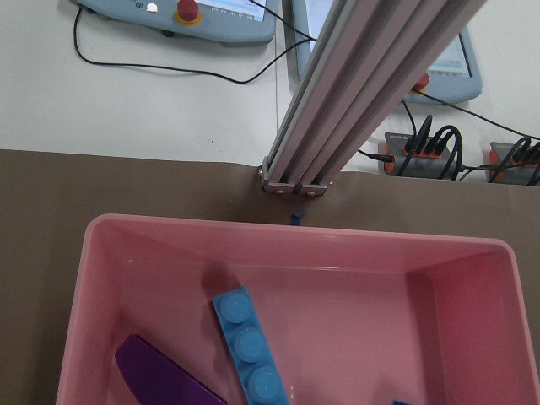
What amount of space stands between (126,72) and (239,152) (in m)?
0.194

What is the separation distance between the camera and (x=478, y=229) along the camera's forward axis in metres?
0.437

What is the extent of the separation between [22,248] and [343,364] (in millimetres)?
304

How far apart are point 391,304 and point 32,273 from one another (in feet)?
1.085

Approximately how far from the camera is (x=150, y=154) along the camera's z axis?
1.674 ft

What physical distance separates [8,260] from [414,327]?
0.376m

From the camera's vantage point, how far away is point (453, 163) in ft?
1.679

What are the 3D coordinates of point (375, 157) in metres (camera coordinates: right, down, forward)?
(0.147, -0.066, 0.548)

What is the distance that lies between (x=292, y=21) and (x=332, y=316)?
46.7 centimetres

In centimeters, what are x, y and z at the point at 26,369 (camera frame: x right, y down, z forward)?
(-19.5, 13.2, 31.3)

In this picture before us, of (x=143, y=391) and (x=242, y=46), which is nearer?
(x=143, y=391)

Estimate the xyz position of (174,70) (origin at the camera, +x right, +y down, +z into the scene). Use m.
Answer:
(-0.138, -0.192, 0.561)

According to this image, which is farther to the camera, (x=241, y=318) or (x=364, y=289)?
(x=364, y=289)

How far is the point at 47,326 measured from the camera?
326 mm

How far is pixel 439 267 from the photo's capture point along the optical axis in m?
0.380

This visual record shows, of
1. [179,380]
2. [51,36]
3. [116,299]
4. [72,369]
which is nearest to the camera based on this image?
[72,369]

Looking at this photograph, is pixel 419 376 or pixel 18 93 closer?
pixel 419 376

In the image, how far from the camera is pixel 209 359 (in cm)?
33.9

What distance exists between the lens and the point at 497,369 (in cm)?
31.5

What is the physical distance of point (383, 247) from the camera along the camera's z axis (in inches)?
12.76

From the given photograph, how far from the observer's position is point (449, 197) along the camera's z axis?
445mm

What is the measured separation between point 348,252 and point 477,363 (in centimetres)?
14.6

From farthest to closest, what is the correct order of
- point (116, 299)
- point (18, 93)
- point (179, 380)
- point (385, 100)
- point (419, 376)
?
point (18, 93) → point (419, 376) → point (116, 299) → point (179, 380) → point (385, 100)
